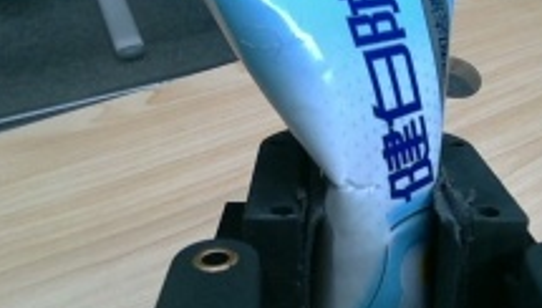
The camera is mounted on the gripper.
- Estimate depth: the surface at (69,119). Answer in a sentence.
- The z-distance from the camera to the surface at (69,119) is 38.6 centimetres.
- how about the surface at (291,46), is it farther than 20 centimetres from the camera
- Nope.
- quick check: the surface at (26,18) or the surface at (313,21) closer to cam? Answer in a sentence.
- Of the surface at (313,21) and the surface at (26,18), the one nearer the lens is the surface at (313,21).
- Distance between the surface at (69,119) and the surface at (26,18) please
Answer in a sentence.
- The direct distance between the surface at (69,119) and the surface at (26,18) works out to 124.0 centimetres.
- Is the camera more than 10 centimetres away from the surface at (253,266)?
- Nope.
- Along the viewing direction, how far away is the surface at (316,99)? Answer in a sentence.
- The estimated depth of the surface at (316,99) from the camera is 8.0 centimetres.
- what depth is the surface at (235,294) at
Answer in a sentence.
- The z-distance from the camera to the surface at (235,294) is 6.6 centimetres.
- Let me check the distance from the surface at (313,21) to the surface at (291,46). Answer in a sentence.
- The 3D distance between the surface at (313,21) and the surface at (291,46) comes to 0.5 centimetres.
